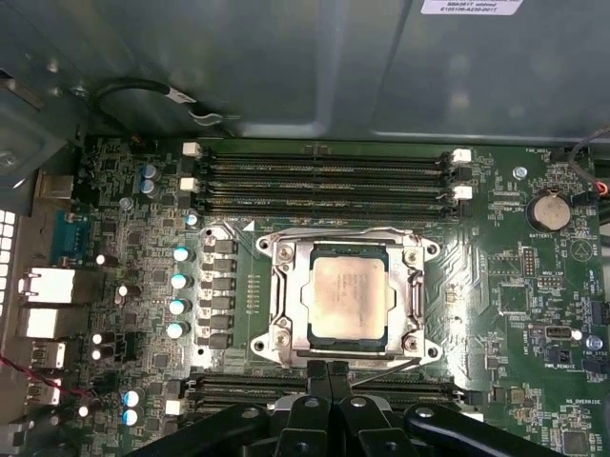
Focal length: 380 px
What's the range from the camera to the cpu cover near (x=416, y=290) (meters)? 0.202m.
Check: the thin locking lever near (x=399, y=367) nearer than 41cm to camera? Yes.
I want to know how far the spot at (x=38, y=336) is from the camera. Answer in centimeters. 18.1cm.
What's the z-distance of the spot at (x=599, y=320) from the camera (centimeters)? 20.2cm.
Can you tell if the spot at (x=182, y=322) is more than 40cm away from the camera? No.
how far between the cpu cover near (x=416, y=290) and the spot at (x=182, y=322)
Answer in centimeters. 12.8cm.
